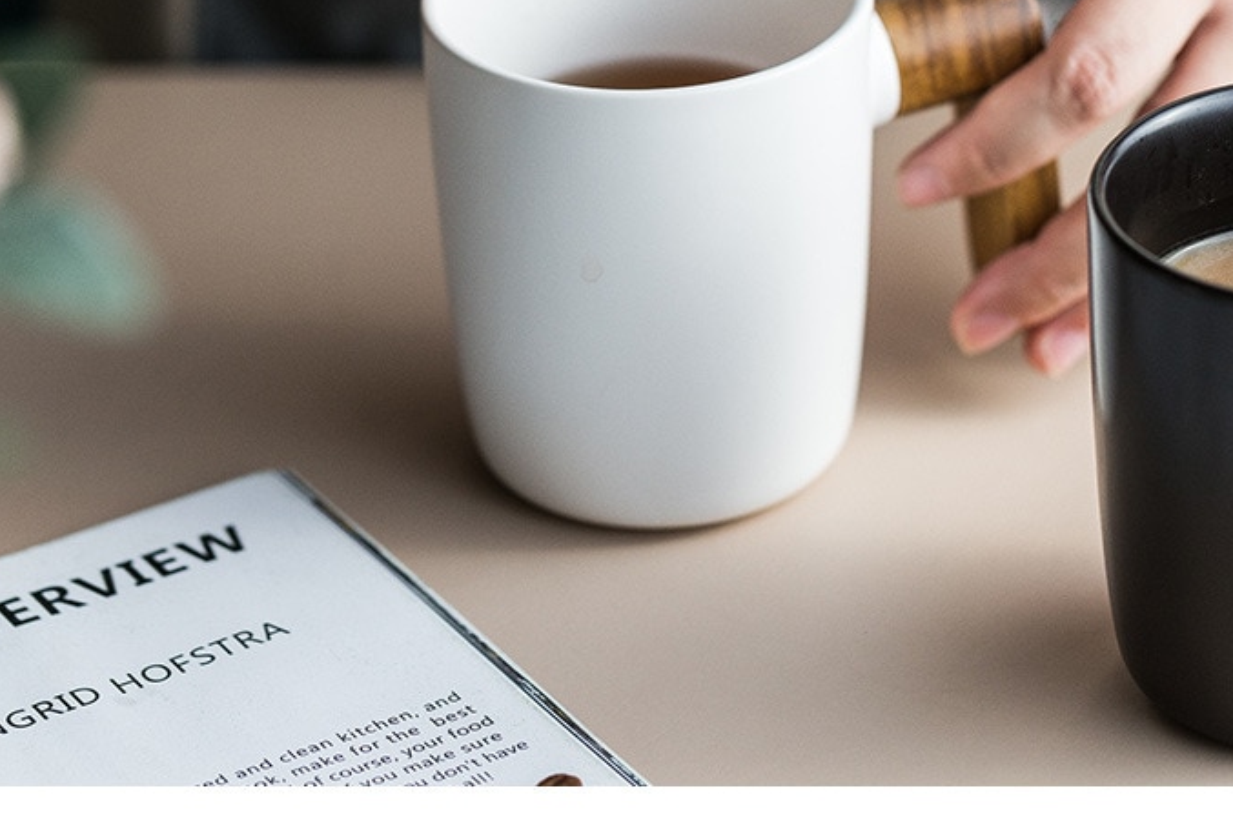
[INFO] the white ceramic mug at (669, 195) to the black ceramic mug at (1188, 414) dist: 106mm
